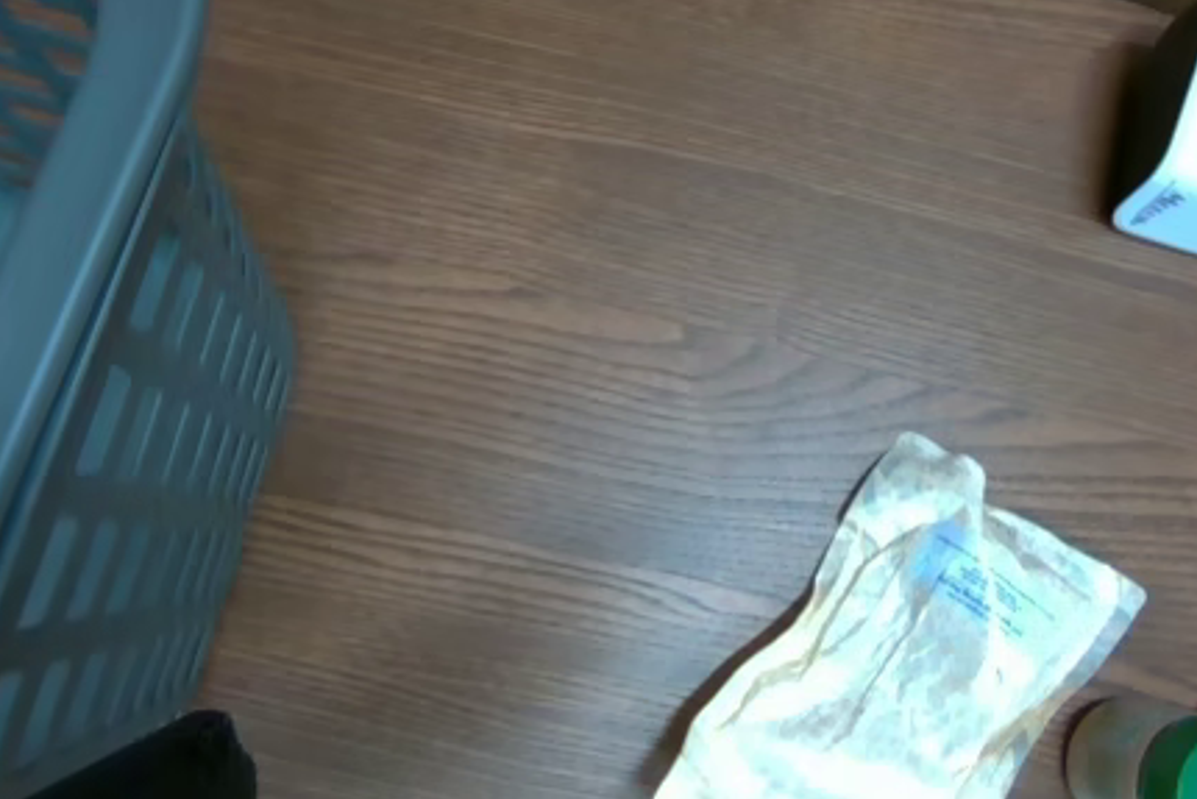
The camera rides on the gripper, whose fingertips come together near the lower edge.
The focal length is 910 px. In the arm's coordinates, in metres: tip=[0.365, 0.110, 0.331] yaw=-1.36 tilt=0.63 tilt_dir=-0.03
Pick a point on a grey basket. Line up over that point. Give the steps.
Grey basket: at (48, 329)
Where the gripper would land: (566, 629)
Error right in the image ≈ -0.101 m
Error up in the image ≈ 0.063 m
Image right, in the arm's axes = (cos(yaw), sin(yaw)) = (cos(-1.36), sin(-1.36)) = (0.209, -0.978)
Image up, in the arm's axes = (-sin(yaw), cos(yaw)) = (0.978, 0.209)
Move = error right × image right + error up × image up = -0.101 × (0.209, -0.978) + 0.063 × (0.978, 0.209) = (0.041, 0.112) m
New position = tip + move = (0.365, 0.110) + (0.041, 0.112) = (0.406, 0.222) m
Distance to move = √(0.041² + 0.112²) = 0.119 m
Lined up to begin with (within 0.02 m)? 0.119 ≥ 0.02, so no
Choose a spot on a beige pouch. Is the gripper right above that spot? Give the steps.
Beige pouch: at (864, 736)
Where the gripper would land: (566, 629)
Error right in the image ≈ 0.136 m
Error up in the image ≈ -0.048 m
Image right, in the arm's axes = (cos(yaw), sin(yaw)) = (cos(-1.36), sin(-1.36)) = (0.209, -0.978)
Image up, in the arm's axes = (-sin(yaw), cos(yaw)) = (0.978, 0.209)
Move = error right × image right + error up × image up = 0.136 × (0.209, -0.978) + (-0.048) × (0.978, 0.209) = (-0.019, -0.143) m
New position = tip + move = (0.365, 0.110) + (-0.019, -0.143) = (0.346, -0.033) m
Distance to move = √((-0.019)² + (-0.143)²) = 0.144 m
Lined up (within 0.02 m)? 0.144 ≥ 0.02, so no
